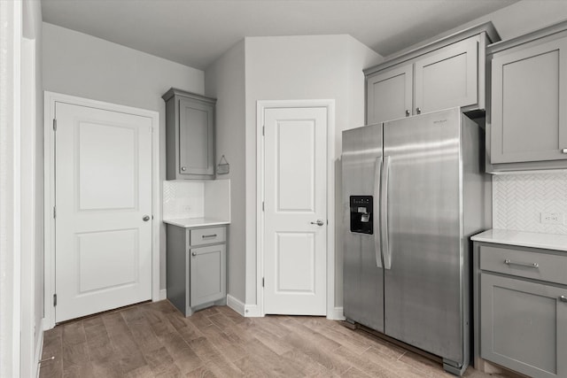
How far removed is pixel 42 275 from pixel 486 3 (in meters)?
4.51

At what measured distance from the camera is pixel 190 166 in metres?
3.32

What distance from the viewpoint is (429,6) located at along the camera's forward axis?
99.0 inches

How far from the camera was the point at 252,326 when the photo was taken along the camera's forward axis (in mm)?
2723

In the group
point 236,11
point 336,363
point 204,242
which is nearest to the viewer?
point 336,363

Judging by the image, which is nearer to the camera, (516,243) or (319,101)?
(516,243)

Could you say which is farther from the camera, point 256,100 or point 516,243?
point 256,100

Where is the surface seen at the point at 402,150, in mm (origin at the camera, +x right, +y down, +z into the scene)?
(916, -293, 2248)

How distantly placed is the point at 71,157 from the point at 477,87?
367cm

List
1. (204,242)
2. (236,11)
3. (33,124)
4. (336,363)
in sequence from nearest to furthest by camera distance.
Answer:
1. (33,124)
2. (336,363)
3. (236,11)
4. (204,242)

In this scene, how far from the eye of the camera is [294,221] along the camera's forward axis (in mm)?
2938

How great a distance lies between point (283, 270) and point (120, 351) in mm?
1507

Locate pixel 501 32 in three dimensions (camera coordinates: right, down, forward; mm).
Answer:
(1874, -1346, 2510)

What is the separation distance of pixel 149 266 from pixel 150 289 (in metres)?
0.26

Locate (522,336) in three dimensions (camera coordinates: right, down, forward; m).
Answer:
(1.51, 0.94, 1.85)

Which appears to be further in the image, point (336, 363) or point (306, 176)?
point (306, 176)

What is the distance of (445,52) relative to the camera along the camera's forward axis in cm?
250

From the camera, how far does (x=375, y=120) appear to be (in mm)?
2980

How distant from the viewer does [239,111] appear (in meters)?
3.11

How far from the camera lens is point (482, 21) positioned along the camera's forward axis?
2.63m

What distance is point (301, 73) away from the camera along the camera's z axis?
9.66 ft

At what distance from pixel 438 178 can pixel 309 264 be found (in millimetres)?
1448

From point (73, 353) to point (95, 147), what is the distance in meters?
1.86
